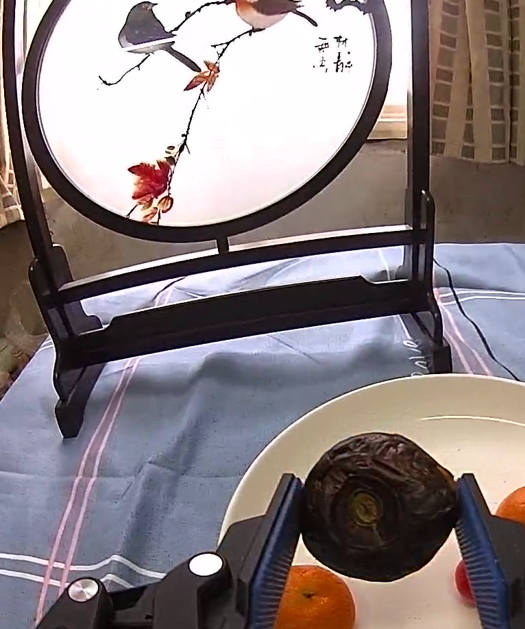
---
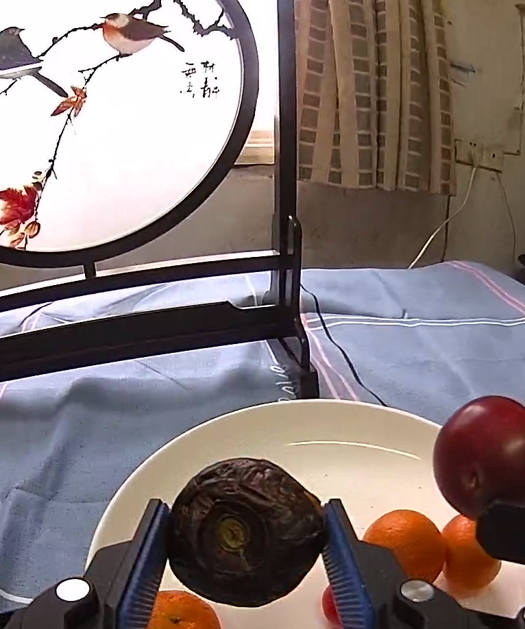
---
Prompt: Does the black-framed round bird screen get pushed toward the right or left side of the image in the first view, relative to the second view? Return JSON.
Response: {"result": "right"}

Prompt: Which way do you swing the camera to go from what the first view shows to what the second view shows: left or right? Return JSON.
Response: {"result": "right"}

